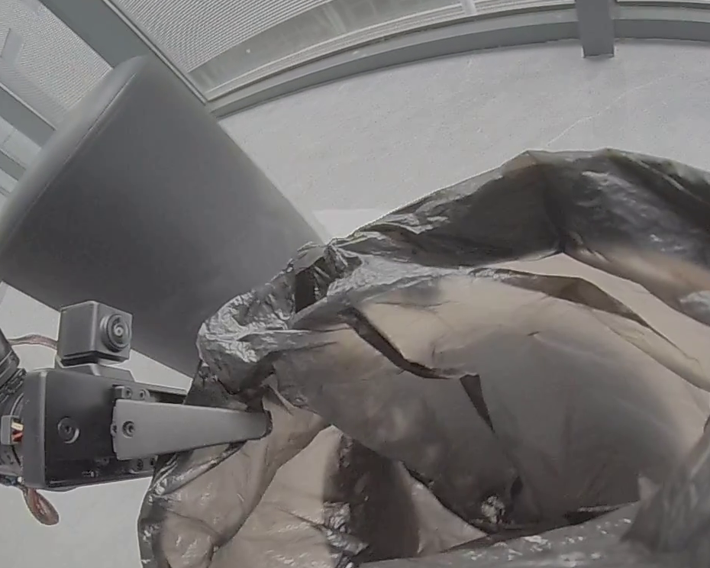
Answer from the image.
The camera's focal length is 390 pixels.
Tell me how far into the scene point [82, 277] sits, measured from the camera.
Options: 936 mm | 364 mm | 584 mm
364 mm
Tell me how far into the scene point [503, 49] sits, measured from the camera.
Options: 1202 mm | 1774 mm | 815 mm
815 mm
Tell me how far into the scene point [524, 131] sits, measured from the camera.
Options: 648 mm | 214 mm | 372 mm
648 mm
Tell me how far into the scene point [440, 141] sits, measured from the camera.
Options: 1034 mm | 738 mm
738 mm
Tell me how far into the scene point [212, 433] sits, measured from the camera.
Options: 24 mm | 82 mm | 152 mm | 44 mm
152 mm
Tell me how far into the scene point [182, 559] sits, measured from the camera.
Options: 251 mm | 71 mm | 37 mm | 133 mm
133 mm
